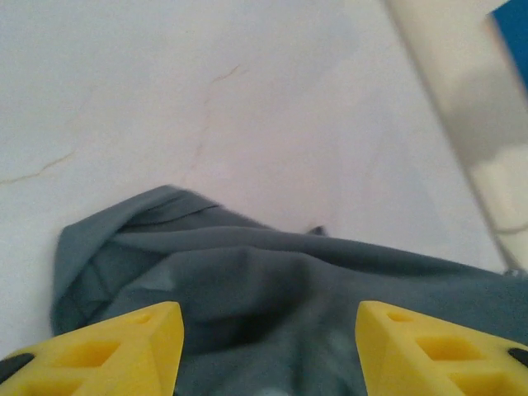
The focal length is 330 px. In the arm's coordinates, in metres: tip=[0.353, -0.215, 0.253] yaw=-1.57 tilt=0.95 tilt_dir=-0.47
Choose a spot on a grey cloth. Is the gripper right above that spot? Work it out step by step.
Grey cloth: at (114, 271)
Going straight down, the gripper lands at: (129, 320)
Gap right in the picture ~ -0.021 m
Gap up in the picture ~ 0.036 m
Picture right, in the arm's axes = (cos(yaw), sin(yaw)) = (cos(-1.57), sin(-1.57)) = (0.001, -1.000)
Picture up, in the arm's axes = (-sin(yaw), cos(yaw)) = (1.000, 0.001)
Move = gap right * picture right + gap up * picture up = -0.021 * (0.001, -1.000) + 0.036 * (1.000, 0.001) = (0.036, 0.021) m
Goal = tip + move = (0.353, -0.215) + (0.036, 0.021) = (0.389, -0.194) m
Length of the move = sqrt(0.036**2 + 0.021**2) = 0.042 m
Lined up (within 0.02 m)? 0.042 >= 0.02, so no
